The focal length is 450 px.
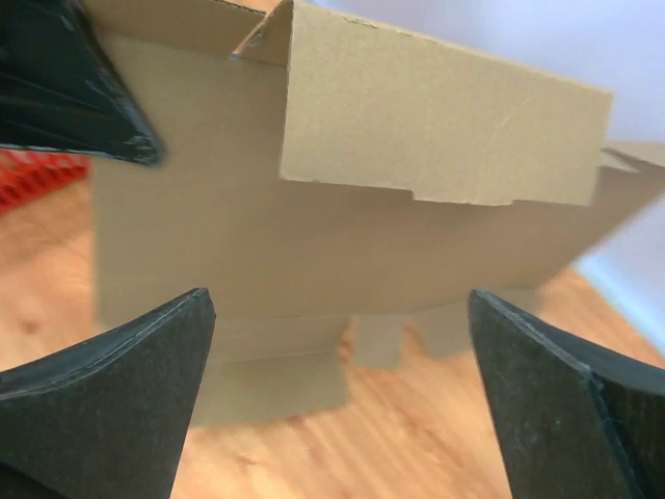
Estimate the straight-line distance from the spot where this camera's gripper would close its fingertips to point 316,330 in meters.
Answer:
0.32

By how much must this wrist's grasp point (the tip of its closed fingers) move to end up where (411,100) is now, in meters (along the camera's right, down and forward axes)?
(0.034, -0.076, 0.025)

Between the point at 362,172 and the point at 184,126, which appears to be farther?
the point at 184,126

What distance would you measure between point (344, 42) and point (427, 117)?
47mm

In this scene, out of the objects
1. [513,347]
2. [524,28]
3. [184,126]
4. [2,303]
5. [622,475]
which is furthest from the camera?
[524,28]

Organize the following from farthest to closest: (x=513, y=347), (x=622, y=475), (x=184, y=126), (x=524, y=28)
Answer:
1. (x=524, y=28)
2. (x=184, y=126)
3. (x=513, y=347)
4. (x=622, y=475)

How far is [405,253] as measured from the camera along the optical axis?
0.41 m

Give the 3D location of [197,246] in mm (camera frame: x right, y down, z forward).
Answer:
(-91, -2, 304)

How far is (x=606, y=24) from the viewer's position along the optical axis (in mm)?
461

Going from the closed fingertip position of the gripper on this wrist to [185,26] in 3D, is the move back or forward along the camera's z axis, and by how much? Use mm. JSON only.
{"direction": "forward", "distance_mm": 25}

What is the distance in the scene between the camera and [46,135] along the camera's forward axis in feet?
0.64

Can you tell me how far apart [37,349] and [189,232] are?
298 mm

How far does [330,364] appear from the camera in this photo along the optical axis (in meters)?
0.50

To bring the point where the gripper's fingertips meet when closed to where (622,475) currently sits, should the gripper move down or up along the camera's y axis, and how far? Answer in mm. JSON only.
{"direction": "down", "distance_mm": 17}

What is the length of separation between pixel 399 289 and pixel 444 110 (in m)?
0.31

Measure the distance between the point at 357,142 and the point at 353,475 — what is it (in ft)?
1.34

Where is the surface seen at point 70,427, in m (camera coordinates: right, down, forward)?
(-0.042, 0.029, 0.073)

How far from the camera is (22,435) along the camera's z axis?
0.205ft

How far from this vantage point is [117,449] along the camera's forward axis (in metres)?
0.09

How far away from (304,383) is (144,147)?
330 mm

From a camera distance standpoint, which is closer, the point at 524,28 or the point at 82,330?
the point at 82,330

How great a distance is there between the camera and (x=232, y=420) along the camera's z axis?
460mm

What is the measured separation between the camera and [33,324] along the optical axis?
473 millimetres

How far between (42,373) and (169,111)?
164 millimetres

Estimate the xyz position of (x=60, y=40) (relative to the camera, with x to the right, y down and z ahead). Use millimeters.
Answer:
(-100, -77, 165)

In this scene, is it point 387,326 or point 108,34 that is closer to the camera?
point 108,34

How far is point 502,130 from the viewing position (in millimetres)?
200
